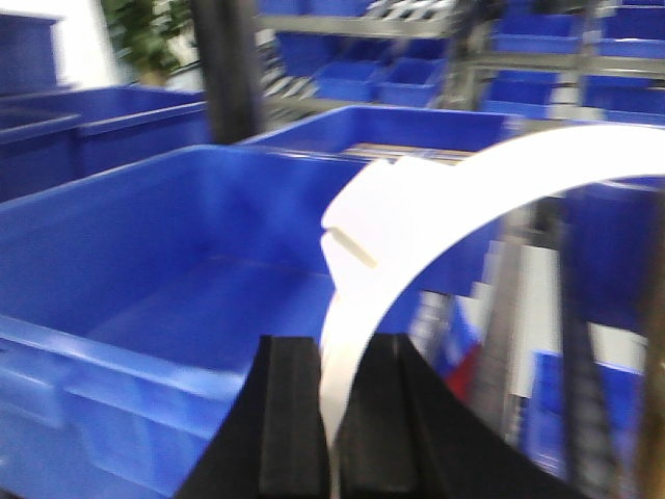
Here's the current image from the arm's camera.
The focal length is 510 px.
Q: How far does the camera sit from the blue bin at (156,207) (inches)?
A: Looks like 23.4 in.
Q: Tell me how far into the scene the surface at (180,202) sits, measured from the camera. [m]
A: Depth: 0.635 m.
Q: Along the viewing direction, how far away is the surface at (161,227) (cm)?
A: It's 60.7 cm away.
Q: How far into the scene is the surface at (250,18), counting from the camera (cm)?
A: 90.9 cm or so.
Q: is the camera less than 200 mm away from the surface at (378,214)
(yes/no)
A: Yes.
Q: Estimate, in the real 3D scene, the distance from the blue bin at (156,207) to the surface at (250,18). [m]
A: approx 0.473 m
